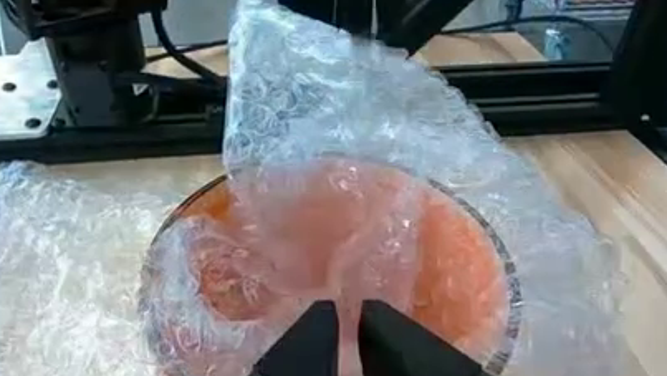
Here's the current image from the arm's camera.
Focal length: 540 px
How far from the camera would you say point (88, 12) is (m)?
0.286
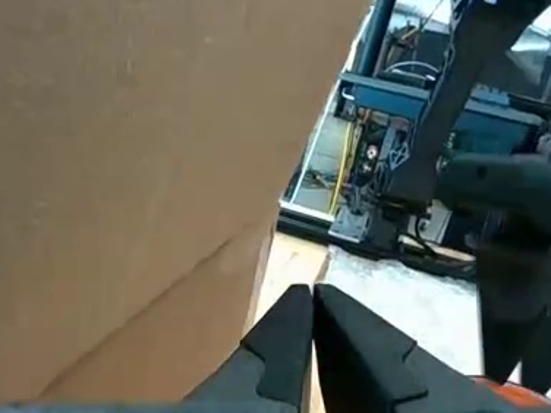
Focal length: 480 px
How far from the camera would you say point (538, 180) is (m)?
0.201
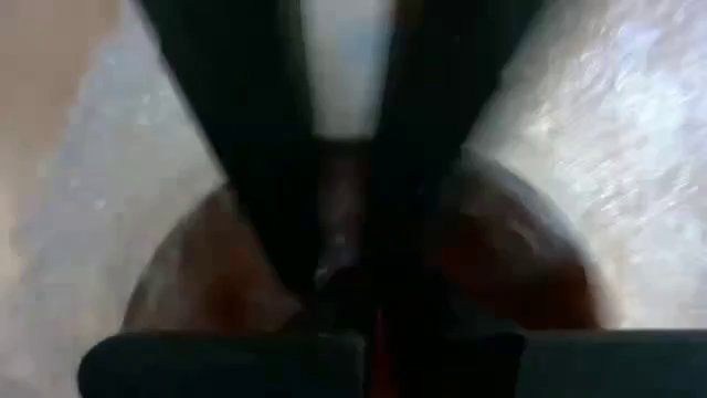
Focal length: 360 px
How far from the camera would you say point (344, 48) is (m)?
0.138
